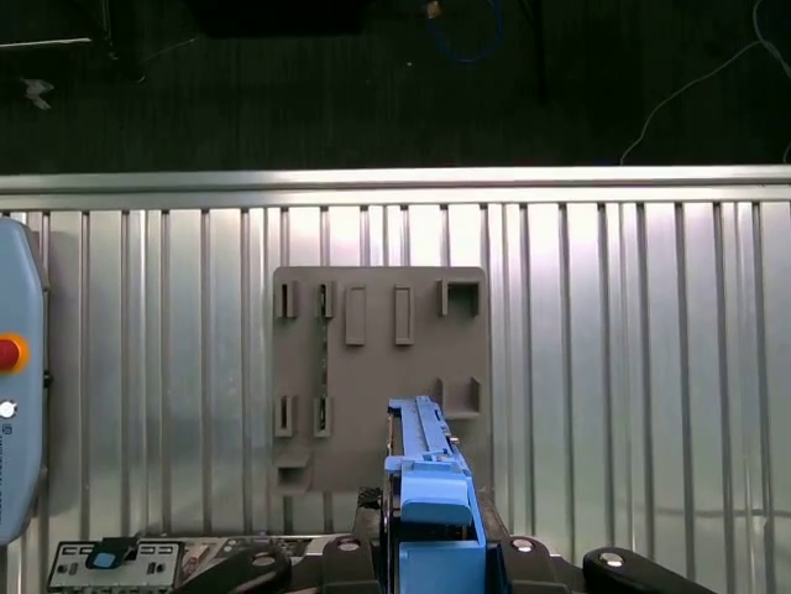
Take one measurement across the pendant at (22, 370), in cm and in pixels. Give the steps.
True span ≈ 27.8 cm
Opposite edges: (22, 224), (22, 531)
Apparent span = 531 − 224 = 307 px
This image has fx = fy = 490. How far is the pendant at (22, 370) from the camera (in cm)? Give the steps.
Distance from the camera = focal length × true span ÷ apparent span = 490 × 27.8 ÷ 307 = 44.4 cm
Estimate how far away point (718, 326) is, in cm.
49.1
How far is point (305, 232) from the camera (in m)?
0.485
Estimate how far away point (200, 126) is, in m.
1.306
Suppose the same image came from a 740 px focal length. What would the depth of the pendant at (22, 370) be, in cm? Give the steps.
Distance from the camera = focal length × true span ÷ apparent span = 740 × 27.8 ÷ 307 = 67.0 cm
